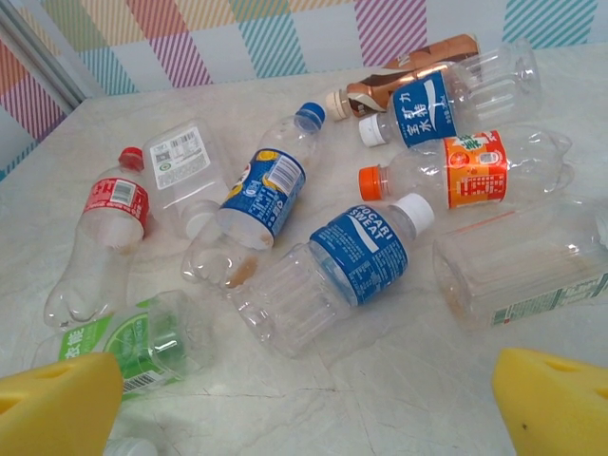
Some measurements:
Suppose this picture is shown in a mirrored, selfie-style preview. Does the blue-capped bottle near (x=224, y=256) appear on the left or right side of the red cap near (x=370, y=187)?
right
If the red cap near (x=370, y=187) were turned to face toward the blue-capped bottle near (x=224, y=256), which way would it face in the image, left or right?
left
